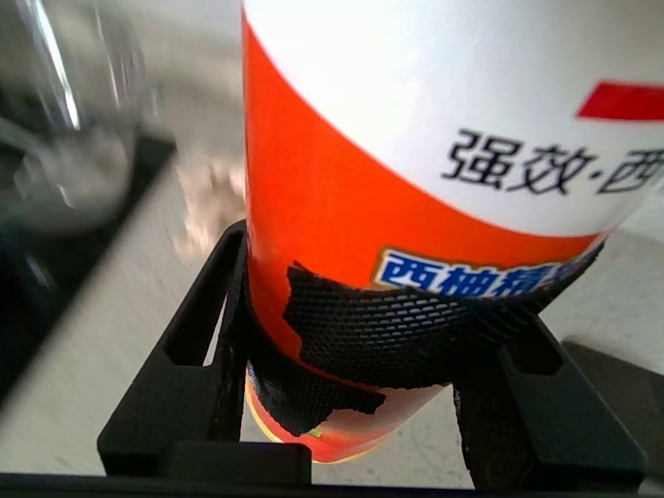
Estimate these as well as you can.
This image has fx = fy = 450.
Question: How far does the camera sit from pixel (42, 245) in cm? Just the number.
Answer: 28

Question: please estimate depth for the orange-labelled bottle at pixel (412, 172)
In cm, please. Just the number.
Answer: 5

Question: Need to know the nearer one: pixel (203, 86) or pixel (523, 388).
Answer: pixel (523, 388)

